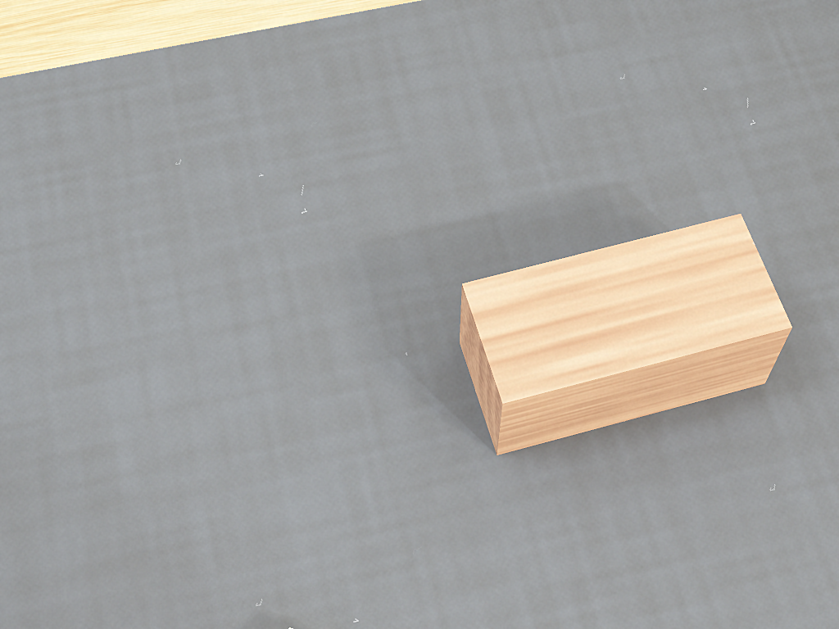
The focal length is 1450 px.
(1) Check: the block at (620, 332) nearer than 60cm to camera? Return a boolean.
Solution: true
(2) Please report the distance between the lens and the surface at (392, 438). [cm] Roughly is fine. Digits only.
Solution: 44
(3) depth from camera for the surface at (583, 375)
[cm] Roughly is fine. Digits only.
Solution: 41
(4) camera to the surface at (555, 569) distance pls
[cm] Roughly is fine. Digits only.
Solution: 42
(5) Distance of the surface at (694, 571) from the lens? [cm] Roughly is fine. Digits only.
Solution: 42
